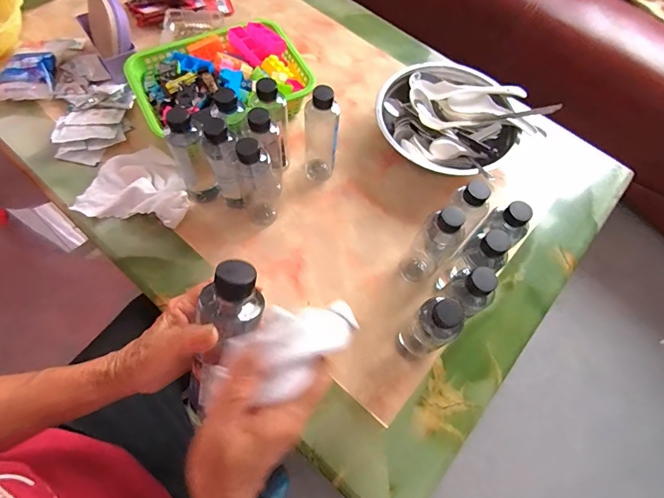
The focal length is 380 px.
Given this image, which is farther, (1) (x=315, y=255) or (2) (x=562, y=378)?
(2) (x=562, y=378)

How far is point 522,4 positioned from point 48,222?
1531 mm

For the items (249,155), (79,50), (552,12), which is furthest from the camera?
(552,12)

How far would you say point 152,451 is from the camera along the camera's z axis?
53.9 centimetres

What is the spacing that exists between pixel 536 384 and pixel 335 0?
1.151 m

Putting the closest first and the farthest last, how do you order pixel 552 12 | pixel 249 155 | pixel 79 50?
pixel 249 155
pixel 79 50
pixel 552 12

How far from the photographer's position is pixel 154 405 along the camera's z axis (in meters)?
0.548

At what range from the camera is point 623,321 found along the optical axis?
44.42 inches

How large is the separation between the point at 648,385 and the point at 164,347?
122.8 cm

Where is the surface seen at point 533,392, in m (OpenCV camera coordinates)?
(0.573, 0.406, 1.090)

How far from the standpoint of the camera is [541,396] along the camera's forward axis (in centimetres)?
107.8

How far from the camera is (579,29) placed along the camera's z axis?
104.2 centimetres

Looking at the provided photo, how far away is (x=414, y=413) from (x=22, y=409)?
0.442 meters

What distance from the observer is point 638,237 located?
1.233 metres

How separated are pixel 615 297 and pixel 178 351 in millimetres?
1313

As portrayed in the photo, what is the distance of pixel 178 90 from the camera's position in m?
0.668

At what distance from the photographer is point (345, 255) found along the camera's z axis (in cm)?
63.4

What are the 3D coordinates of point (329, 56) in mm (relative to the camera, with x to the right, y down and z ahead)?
(-6, -420, 836)

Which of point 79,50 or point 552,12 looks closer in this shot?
point 79,50

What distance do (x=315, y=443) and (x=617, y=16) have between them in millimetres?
1306

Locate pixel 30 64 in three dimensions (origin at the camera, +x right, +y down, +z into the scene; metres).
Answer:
(-0.573, -0.350, 0.729)

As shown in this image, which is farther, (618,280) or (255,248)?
(618,280)

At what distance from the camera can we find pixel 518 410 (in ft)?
3.510
